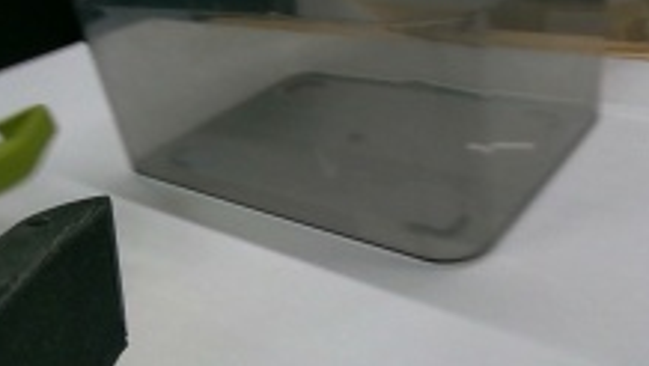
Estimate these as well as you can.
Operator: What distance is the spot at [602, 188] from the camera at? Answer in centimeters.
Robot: The spot at [602, 188] sits about 28.1 centimeters away.
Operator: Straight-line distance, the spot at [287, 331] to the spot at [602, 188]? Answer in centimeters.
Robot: Roughly 15.3 centimeters.
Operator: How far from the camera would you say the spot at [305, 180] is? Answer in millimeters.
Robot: I'd estimate 276 millimeters.
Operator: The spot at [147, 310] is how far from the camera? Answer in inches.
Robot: Somewhere near 10.1 inches.
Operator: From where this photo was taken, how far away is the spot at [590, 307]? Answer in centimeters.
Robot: Around 21.6 centimeters.
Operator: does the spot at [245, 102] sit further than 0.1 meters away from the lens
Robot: yes
